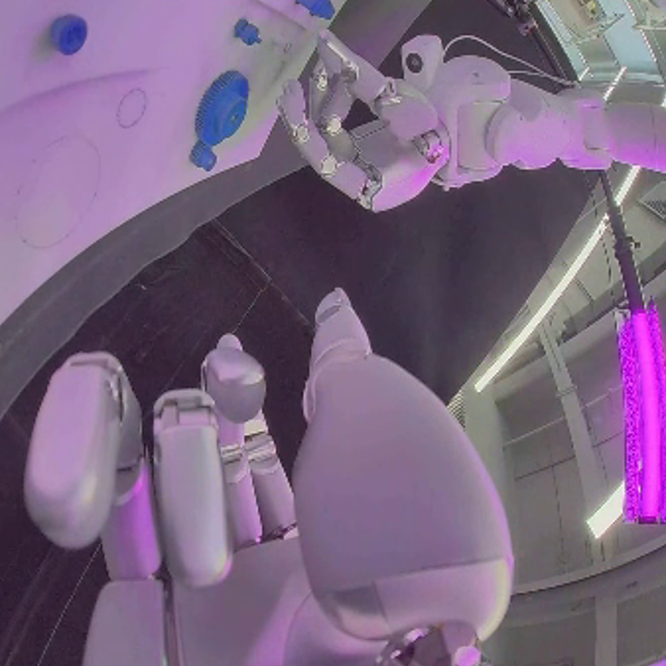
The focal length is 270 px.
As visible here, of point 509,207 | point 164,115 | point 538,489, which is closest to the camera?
point 164,115

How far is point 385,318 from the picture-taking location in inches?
48.52

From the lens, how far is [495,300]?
3.746 feet

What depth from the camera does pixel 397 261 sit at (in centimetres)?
112.1

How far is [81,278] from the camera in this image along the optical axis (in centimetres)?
17.0

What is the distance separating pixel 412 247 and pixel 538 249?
24.26 inches

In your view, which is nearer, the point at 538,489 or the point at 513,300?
the point at 513,300

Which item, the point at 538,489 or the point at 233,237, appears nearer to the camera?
the point at 233,237

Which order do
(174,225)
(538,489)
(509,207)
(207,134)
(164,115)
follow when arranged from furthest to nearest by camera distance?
(538,489) → (509,207) → (174,225) → (207,134) → (164,115)

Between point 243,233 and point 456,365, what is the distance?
115.2 cm

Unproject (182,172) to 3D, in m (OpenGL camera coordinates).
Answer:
(-0.146, 0.134, -0.226)

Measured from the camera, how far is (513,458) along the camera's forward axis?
2389mm

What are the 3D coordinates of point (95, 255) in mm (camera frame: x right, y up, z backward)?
(-207, 64, -176)

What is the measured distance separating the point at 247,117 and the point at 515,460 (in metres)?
3.196

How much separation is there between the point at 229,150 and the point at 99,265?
7.23 inches

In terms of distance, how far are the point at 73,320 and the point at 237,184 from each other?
28.6 centimetres

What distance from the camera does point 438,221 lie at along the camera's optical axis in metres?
1.036

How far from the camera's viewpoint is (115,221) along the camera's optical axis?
17.1cm

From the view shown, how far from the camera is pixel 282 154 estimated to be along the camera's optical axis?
47.5cm

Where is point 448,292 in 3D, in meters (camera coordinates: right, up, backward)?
(0.520, 0.155, -1.151)

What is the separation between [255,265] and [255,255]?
0.042 meters

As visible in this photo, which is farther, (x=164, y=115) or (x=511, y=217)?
(x=511, y=217)

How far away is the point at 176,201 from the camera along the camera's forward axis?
10.28 inches
